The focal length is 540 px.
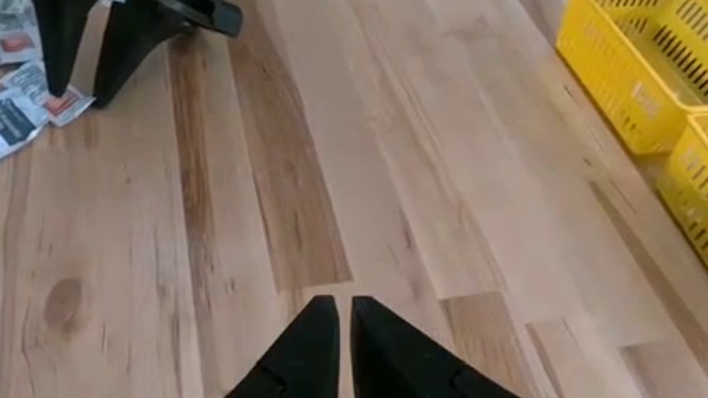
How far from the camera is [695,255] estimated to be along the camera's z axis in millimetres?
356

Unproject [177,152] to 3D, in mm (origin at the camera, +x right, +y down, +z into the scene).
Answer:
(-112, -29, 332)

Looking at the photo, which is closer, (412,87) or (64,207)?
(64,207)

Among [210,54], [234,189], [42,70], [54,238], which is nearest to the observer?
[54,238]

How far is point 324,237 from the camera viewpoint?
12.34 inches

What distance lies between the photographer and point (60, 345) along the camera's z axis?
9.68 inches

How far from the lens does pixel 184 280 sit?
28.0cm

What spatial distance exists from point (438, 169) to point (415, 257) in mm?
73

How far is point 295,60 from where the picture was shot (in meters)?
0.40

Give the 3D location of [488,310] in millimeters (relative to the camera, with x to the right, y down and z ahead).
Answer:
(73, 62, 304)

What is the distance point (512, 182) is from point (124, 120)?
0.844 feet

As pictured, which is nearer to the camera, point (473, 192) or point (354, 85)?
point (473, 192)

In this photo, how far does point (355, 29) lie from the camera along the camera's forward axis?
44.1cm

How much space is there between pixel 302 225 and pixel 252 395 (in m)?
0.25

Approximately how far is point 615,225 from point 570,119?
95 millimetres

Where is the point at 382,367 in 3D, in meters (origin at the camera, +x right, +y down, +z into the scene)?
(0.004, 0.024, 0.078)

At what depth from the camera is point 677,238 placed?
1.187 ft

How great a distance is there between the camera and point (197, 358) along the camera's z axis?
10.07 inches

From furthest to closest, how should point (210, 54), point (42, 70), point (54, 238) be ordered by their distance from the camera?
point (210, 54), point (42, 70), point (54, 238)

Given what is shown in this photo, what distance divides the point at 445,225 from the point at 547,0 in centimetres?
29.0

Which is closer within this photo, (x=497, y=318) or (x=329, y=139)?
(x=497, y=318)

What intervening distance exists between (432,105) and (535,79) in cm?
9.7

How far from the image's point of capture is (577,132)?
0.41 m
